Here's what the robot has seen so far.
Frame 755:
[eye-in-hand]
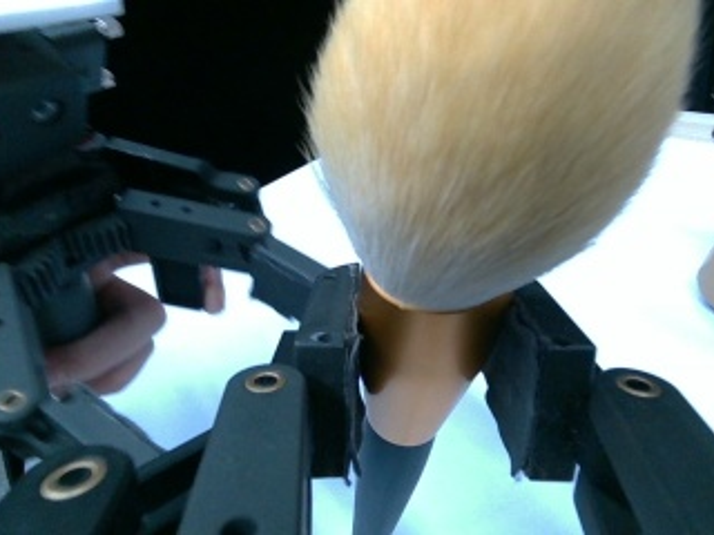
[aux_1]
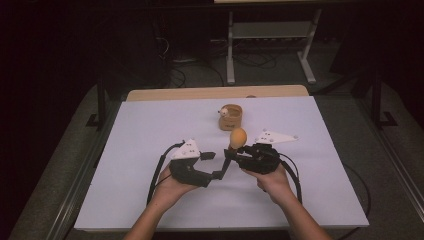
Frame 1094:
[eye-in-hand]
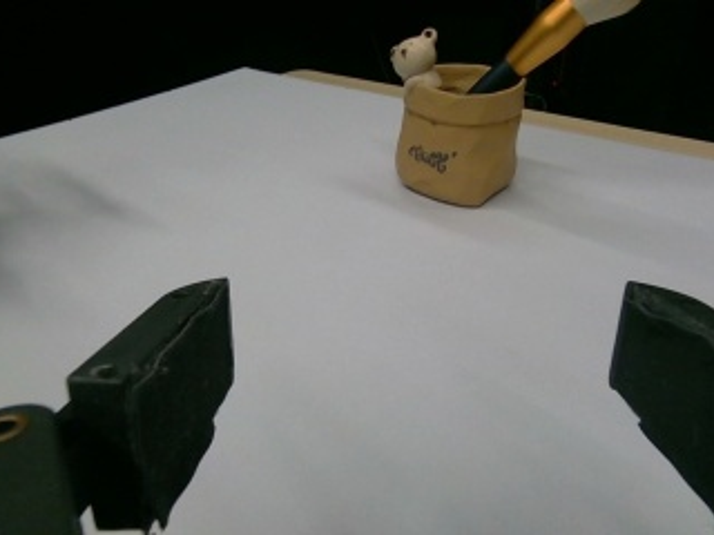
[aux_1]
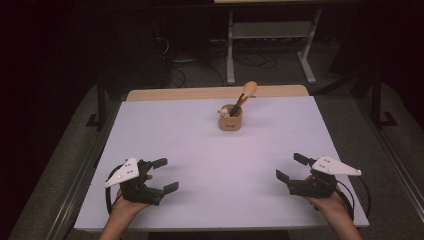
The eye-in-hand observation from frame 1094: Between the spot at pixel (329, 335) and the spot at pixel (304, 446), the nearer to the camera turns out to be the spot at pixel (304, 446).
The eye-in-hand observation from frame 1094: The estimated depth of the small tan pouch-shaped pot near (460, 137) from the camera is 30.0 cm.
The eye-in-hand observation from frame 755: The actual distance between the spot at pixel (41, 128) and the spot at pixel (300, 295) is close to 9.3 cm.
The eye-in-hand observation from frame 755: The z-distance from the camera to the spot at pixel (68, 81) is 14.5 cm.
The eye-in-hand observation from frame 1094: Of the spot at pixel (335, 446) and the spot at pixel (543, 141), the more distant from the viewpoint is the spot at pixel (543, 141).
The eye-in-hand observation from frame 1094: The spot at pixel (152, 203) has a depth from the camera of 37.2 cm.
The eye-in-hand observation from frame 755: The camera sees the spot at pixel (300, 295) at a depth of 15.4 cm.
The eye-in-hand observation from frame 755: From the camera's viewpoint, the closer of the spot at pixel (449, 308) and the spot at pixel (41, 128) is the spot at pixel (449, 308).
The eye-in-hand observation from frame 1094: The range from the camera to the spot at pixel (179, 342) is 7.3 cm.
